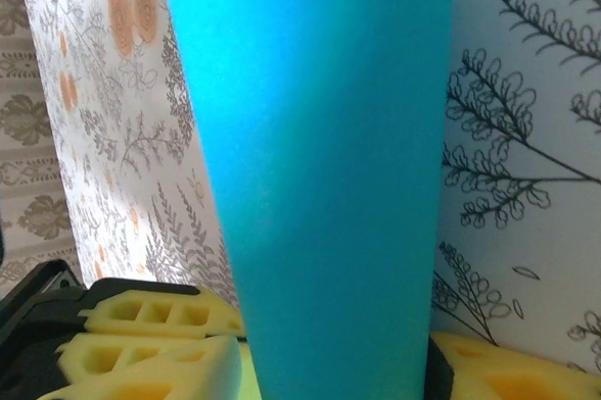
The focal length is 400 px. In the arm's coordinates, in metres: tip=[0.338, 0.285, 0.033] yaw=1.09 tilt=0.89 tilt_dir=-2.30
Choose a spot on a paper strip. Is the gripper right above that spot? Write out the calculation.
Paper strip: pixel (322, 179)
Going straight down, the gripper lands at: (330, 351)
Error right in the picture ≈ 0.020 m
Error up in the picture ≈ 0.046 m
Picture right, in the arm's axes = (cos(yaw), sin(yaw)) = (cos(1.09), sin(1.09)) = (0.462, 0.887)
Picture up, in the arm's axes = (-sin(yaw), cos(yaw)) = (-0.887, 0.462)
Move = error right * picture right + error up * picture up = 0.020 * (0.462, 0.887) + 0.046 * (-0.887, 0.462) = (-0.032, 0.039) m
Goal = tip + move = (0.338, 0.285) + (-0.032, 0.039) = (0.306, 0.324) m
Length of the move = sqrt((-0.032)^2 + 0.039^2) = 0.050 m
Lined up (within 0.02 m)? 0.050 >= 0.02, so no
